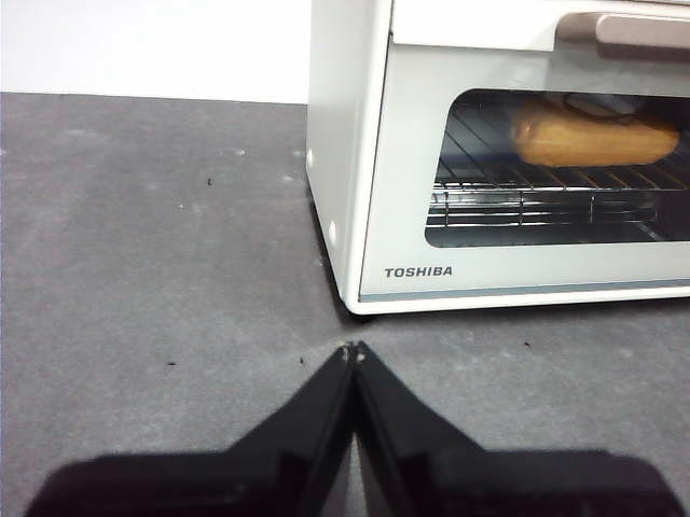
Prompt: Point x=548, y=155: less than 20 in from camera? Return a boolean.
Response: True

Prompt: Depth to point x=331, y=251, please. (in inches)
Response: I'd say 12.6 in.

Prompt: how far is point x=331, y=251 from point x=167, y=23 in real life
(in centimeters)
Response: ~49.1 cm

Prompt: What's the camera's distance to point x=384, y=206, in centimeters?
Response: Somewhere near 25.3 cm.

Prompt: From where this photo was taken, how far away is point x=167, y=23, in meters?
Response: I'd estimate 0.637 m.

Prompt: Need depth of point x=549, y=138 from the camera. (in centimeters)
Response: Looks like 31.3 cm.

